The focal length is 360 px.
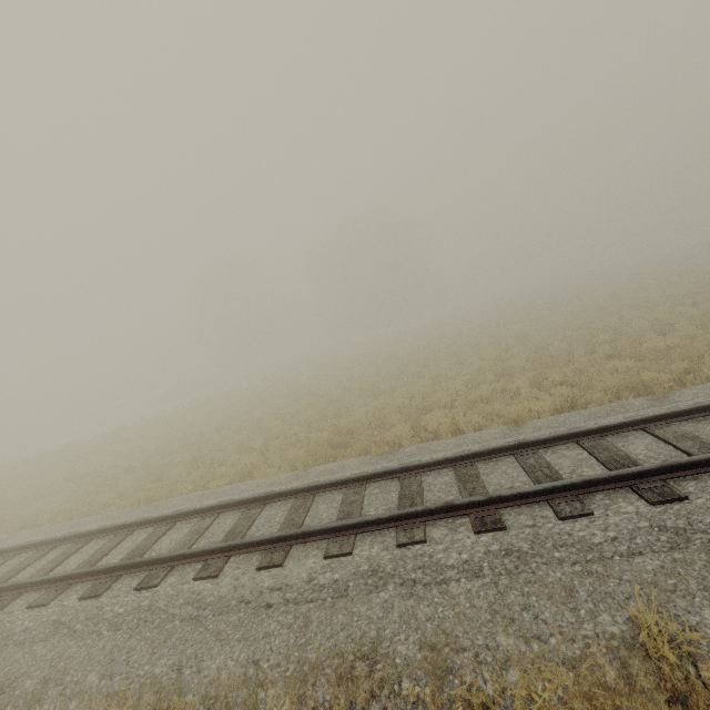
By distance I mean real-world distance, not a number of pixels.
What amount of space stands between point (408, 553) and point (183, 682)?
2.96 m

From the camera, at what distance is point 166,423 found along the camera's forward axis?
23.4 meters

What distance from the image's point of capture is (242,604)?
486 centimetres

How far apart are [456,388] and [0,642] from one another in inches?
474

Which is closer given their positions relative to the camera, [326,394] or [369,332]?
[326,394]

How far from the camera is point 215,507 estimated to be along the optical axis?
7574mm

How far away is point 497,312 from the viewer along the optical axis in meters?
34.5

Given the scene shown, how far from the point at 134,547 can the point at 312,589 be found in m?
4.50

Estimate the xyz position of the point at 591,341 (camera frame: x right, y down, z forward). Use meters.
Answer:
(9.20, -0.54, 13.79)

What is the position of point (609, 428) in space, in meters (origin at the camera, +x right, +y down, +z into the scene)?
(4.48, 1.30, 6.24)

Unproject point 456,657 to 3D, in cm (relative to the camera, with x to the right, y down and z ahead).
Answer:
(99, 295, 346)

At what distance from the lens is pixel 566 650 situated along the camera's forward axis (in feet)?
10.7

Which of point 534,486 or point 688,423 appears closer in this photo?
point 534,486

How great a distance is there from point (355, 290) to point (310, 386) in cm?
3070

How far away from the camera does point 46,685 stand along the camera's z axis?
452 cm

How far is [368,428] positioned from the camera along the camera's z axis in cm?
1195

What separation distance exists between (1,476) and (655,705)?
99.1 ft

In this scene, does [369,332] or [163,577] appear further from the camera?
[369,332]

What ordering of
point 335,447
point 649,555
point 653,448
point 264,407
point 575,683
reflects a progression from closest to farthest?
1. point 575,683
2. point 649,555
3. point 653,448
4. point 335,447
5. point 264,407

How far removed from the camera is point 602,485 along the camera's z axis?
4.89 metres

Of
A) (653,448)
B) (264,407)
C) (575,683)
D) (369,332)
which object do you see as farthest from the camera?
(369,332)
